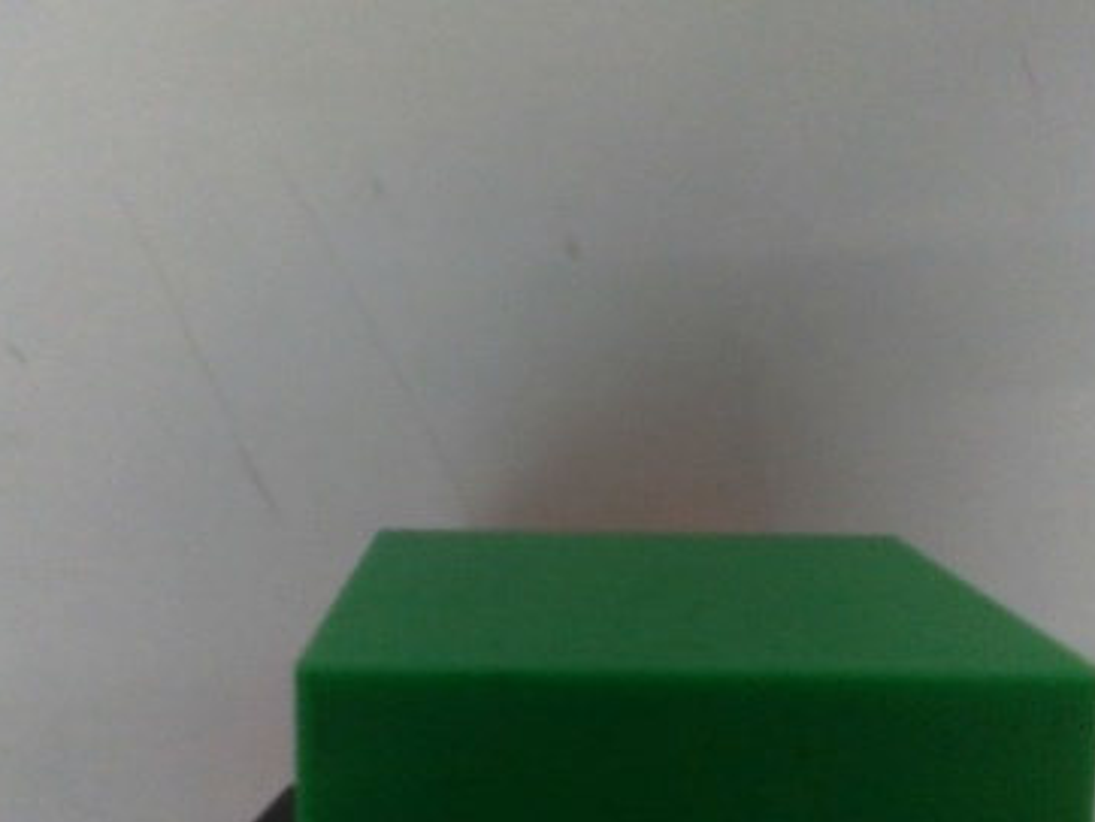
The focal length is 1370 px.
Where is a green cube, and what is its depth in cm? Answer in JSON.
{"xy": [697, 802], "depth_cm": 9.4}
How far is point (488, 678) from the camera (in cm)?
9.3
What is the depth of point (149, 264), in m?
0.197
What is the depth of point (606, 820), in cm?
9.3
